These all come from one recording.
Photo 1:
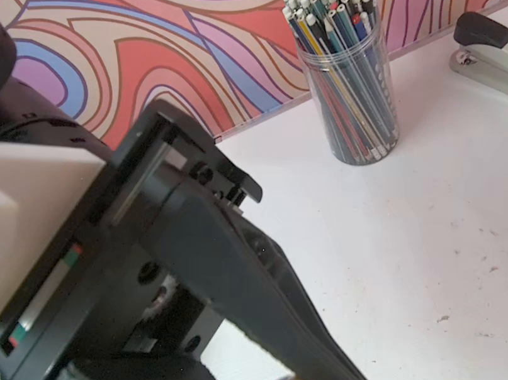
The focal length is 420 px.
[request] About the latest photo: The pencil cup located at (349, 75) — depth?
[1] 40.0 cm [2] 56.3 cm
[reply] 1
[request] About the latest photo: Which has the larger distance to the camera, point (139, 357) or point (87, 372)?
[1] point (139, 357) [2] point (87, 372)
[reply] 1
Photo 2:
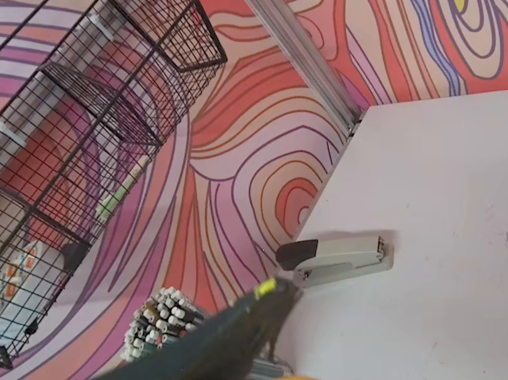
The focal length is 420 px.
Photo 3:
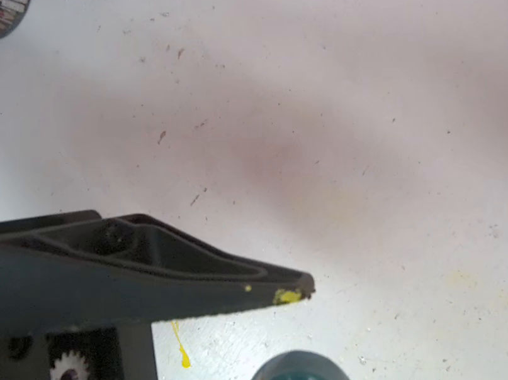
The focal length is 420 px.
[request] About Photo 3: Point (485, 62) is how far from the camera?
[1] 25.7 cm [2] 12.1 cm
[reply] 1
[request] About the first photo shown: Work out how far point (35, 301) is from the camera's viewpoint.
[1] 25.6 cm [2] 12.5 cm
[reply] 2
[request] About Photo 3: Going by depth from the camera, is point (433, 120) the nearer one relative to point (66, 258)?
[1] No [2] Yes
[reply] 1
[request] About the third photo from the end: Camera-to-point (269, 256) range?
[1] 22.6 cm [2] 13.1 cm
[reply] 2
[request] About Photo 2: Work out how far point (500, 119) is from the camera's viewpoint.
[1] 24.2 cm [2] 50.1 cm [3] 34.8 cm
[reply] 2
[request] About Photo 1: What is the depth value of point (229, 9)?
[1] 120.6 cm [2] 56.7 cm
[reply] 2
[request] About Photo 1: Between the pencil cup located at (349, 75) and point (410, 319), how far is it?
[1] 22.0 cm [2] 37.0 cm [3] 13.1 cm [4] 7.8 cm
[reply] 1
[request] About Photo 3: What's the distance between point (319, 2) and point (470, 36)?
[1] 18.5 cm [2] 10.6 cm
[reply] 2
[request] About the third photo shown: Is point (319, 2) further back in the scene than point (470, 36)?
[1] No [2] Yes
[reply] 2
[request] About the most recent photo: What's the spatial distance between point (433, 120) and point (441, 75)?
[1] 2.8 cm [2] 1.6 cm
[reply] 1
